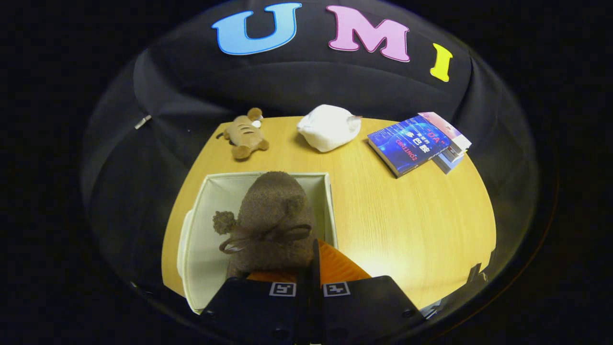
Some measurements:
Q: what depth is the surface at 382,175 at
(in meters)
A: 0.408 m.
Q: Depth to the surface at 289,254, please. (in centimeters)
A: 10.2 cm.
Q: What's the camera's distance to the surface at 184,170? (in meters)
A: 0.759 m.
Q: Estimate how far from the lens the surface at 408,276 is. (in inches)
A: 9.2 in.
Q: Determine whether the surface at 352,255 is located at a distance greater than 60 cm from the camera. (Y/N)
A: N.
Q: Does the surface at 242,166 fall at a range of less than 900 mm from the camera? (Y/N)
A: Y.
